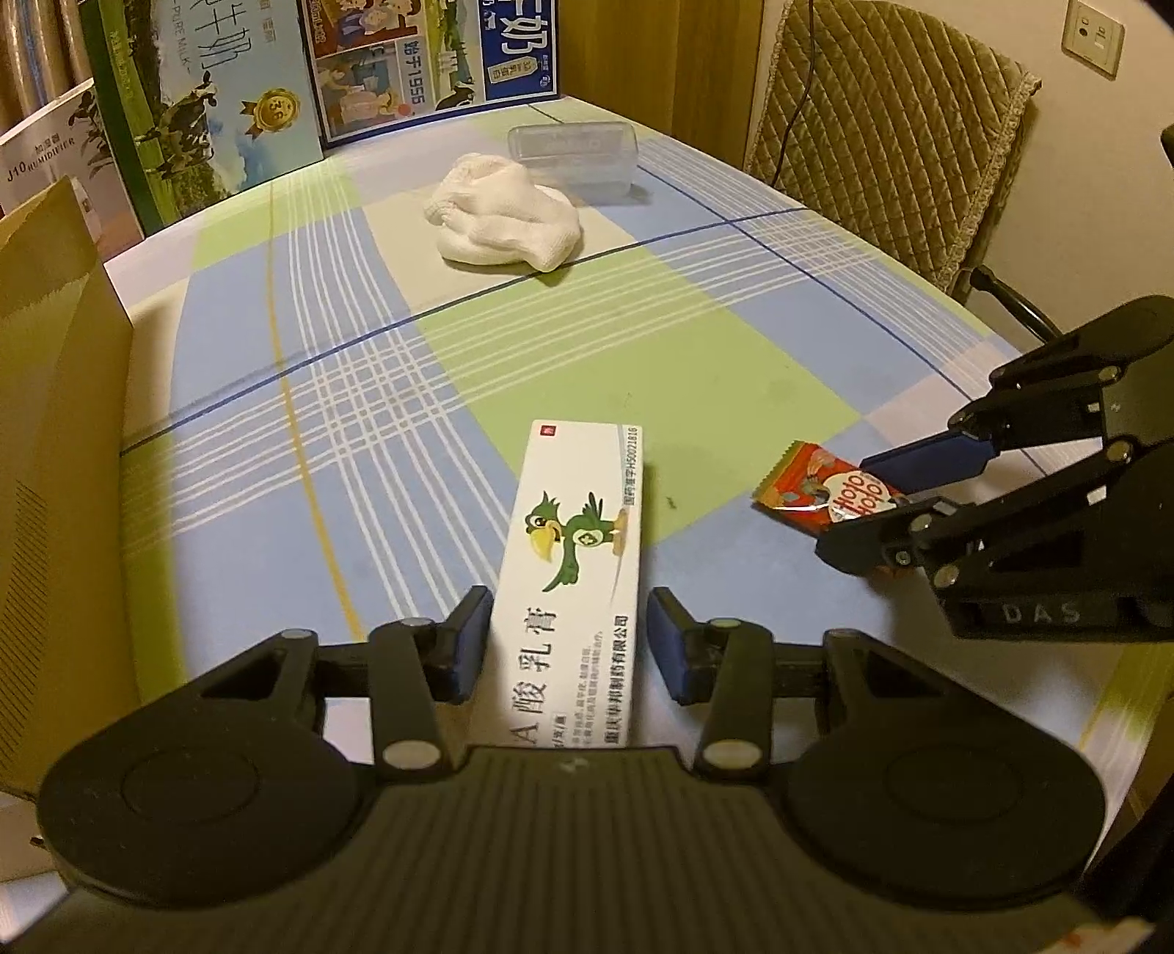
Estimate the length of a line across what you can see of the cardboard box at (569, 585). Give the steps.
True size ≈ 3.7 cm
Endpoints: (500, 580), (637, 591)
Size in the image = √((637 - 500)² + (591 - 580)²) = 137 px
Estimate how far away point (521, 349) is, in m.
0.253
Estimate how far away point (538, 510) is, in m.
0.159
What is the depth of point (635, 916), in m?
0.037
